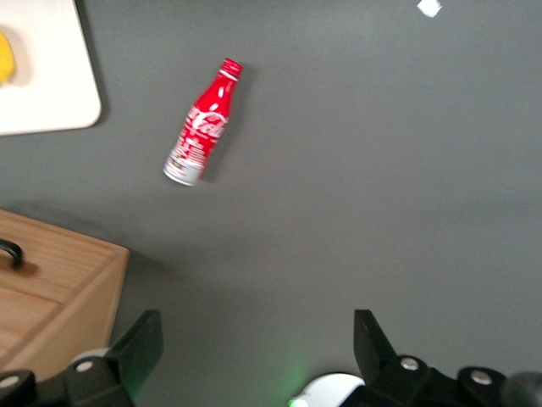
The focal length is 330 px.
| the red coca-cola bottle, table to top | 2.1 inches |
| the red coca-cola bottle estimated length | 7.3 inches |
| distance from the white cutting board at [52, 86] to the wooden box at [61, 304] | 12.2 inches |
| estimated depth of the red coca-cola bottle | 17.5 inches |
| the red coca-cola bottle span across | 2.1 inches |
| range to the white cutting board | 18.6 inches |
